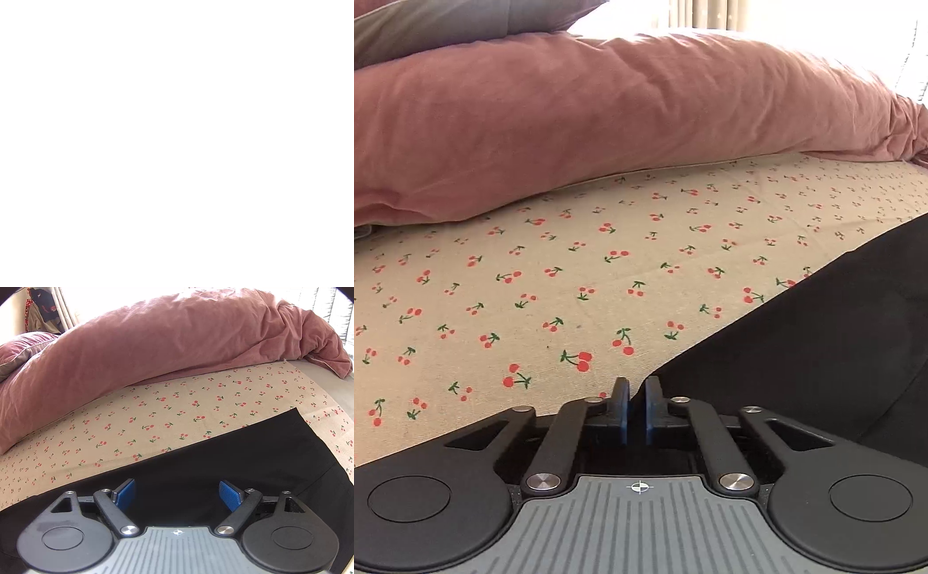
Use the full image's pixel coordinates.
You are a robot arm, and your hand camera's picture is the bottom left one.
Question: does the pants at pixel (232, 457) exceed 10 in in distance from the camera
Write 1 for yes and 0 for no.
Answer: 0

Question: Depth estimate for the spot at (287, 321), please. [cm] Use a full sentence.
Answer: Seen from the camera, the spot at (287, 321) lies at a depth of 28.4 cm.

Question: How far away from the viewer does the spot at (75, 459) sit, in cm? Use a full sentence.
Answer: The z-distance from the camera to the spot at (75, 459) is 23.5 cm.

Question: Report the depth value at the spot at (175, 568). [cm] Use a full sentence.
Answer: In this image, the depth of the spot at (175, 568) is roughly 3.7 cm.

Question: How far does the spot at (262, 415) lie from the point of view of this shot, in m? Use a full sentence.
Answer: Along the camera's viewing axis, the spot at (262, 415) is 0.238 m out.

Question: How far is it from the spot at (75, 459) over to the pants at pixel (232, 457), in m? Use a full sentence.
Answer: A straight line from the spot at (75, 459) to the pants at pixel (232, 457) would be 0.242 m long.

